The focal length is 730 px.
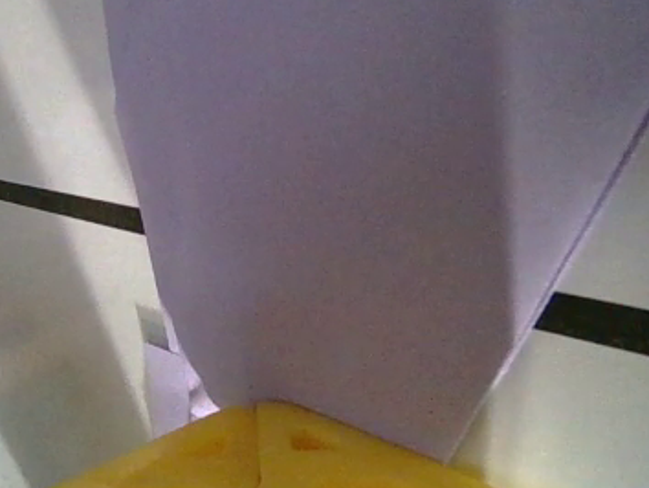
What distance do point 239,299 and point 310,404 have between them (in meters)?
0.015

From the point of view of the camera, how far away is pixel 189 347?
0.338ft

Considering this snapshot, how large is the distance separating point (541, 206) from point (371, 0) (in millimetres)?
24

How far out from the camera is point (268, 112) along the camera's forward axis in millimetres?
79

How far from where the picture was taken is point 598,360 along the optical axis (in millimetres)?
65

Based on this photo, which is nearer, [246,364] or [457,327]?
[457,327]

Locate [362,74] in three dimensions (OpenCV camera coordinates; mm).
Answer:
(4, -17, 70)

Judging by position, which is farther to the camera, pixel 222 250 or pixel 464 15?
pixel 222 250

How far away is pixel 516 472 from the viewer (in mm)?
74

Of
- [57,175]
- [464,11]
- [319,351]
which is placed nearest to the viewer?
[464,11]

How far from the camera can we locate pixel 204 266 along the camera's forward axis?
9.5 cm

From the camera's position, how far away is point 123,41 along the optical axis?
9.1 centimetres

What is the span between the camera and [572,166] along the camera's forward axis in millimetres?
61

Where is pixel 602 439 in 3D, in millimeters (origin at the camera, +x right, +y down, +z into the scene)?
(24, 17, 67)

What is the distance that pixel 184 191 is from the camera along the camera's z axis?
93 millimetres

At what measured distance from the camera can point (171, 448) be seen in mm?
79

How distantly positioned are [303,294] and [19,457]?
4.21 inches

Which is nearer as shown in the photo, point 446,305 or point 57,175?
point 446,305

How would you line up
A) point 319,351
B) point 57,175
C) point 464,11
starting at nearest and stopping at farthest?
point 464,11 → point 319,351 → point 57,175

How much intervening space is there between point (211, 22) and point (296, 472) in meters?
0.049

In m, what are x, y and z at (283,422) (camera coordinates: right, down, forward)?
(-0.005, 0.020, 0.085)

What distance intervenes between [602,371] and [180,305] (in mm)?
56

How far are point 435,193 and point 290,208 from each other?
0.019 m
